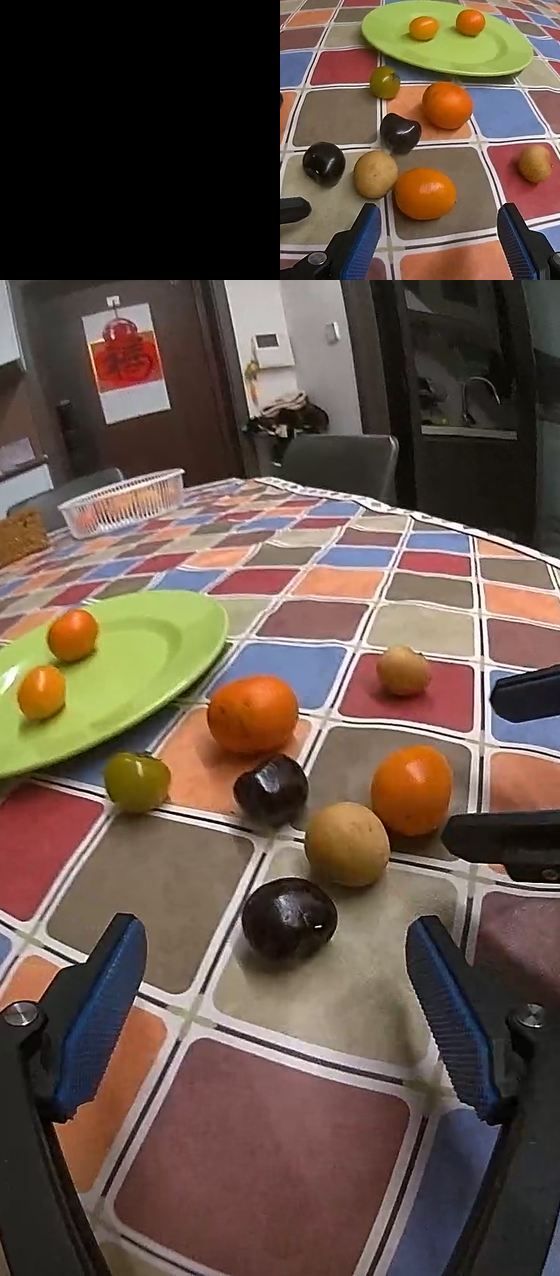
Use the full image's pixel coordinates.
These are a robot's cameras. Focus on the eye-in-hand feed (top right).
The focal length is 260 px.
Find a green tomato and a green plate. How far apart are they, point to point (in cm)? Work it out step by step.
Green tomato: pixel (385, 82), depth: about 21.0 cm
Green plate: pixel (478, 58), depth: about 29.4 cm
Gap across the image: about 10.2 cm
Depth gap = 29.4 - 21.0 = 8.4 cm
Distance = sqrt(gap across the image^2 + depth gap^2) = sqrt(10.2^2 + 8.4^2) = 13.2 cm
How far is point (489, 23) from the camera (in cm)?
36.2
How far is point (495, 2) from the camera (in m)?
0.518
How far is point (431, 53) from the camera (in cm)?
28.7
